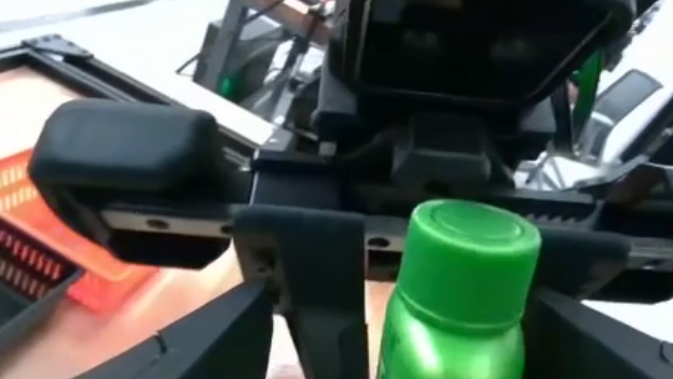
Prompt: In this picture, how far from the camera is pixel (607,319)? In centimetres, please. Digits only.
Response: 8.1

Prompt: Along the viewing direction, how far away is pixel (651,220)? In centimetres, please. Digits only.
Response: 12.6

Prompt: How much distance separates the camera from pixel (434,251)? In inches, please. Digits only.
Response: 2.8

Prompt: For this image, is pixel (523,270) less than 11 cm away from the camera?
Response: Yes

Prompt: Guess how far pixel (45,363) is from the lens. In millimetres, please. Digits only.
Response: 336

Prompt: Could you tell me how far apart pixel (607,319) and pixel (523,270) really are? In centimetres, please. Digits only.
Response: 2.3

